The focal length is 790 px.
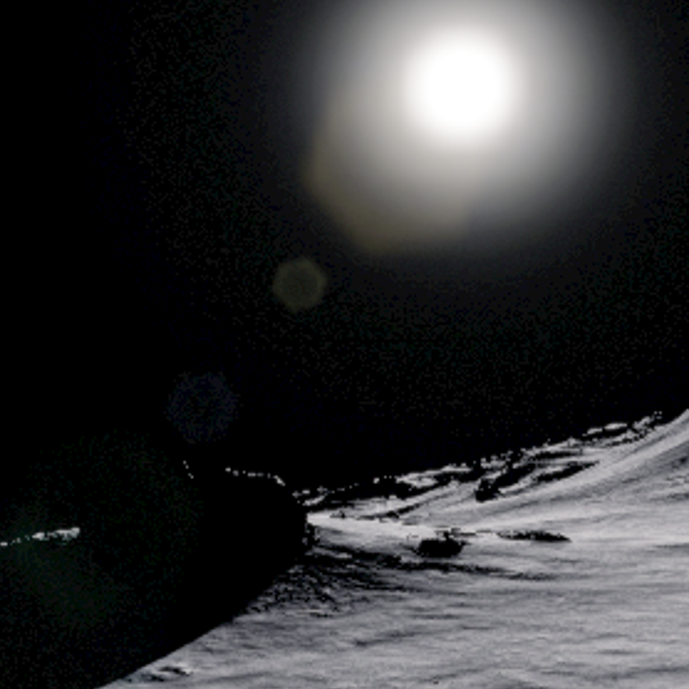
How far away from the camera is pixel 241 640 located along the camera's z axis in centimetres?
1452

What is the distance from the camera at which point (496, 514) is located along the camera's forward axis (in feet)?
198

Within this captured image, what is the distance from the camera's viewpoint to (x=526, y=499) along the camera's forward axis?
68904 millimetres

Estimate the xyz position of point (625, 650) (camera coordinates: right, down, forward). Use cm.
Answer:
(362, 410, 1098)

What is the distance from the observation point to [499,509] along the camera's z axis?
2594 inches

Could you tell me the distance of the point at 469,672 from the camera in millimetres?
10667

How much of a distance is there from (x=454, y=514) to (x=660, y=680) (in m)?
61.9

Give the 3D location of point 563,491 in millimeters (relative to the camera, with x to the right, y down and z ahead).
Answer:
(17001, 12114, 65854)

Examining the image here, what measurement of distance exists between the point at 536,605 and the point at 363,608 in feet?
11.1

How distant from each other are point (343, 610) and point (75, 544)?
29.2 ft

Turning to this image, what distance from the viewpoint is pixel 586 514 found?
4402cm

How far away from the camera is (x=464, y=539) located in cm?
2388

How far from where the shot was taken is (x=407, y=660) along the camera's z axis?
11.7m

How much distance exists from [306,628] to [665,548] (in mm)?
12099

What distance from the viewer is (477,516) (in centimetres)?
6263

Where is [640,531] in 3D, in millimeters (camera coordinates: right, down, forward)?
(10355, 6851, 29842)

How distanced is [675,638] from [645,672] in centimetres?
193

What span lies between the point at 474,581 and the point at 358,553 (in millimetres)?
4237
